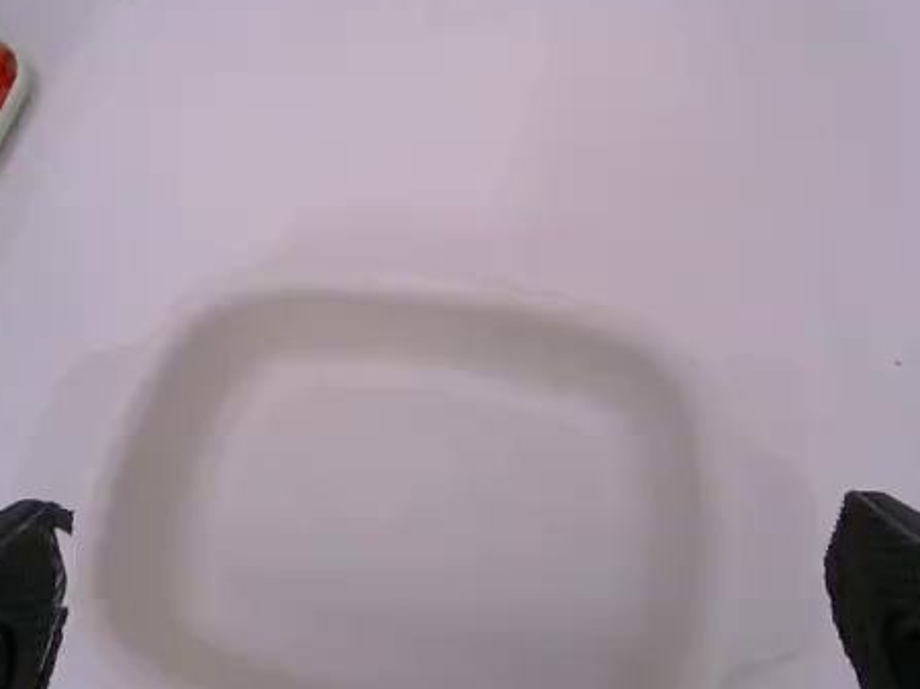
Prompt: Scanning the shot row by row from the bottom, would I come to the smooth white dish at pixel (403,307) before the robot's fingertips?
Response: No

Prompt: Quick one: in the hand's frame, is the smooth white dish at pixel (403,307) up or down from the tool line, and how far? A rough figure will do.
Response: 70 millimetres down

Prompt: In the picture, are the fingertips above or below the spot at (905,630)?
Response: Above

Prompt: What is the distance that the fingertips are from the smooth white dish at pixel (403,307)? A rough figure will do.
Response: Roughly 191 millimetres

